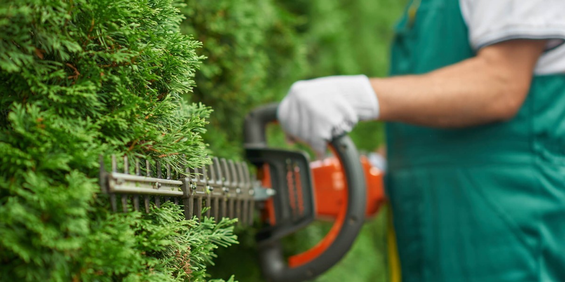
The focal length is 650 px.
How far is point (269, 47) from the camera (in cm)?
135.4
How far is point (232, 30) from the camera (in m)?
1.139
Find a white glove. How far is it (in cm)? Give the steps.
Pixel: (326, 109)
Edges: (280, 123), (374, 93)
Span in the image = √((374 - 280)² + (123 - 93)²) = 99 px
Physical span ≈ 15.0 cm
Distance = focal length · physical span / span in the image = 650 · 15.0 / 99 = 98.5 cm
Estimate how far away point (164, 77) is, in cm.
74.1
